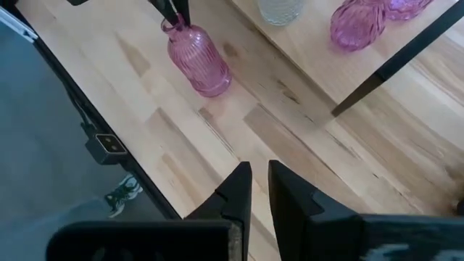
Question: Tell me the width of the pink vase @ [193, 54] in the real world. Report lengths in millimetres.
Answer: Looks like 56 mm.

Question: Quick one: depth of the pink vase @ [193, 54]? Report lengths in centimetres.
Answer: Maybe 30.0 cm.

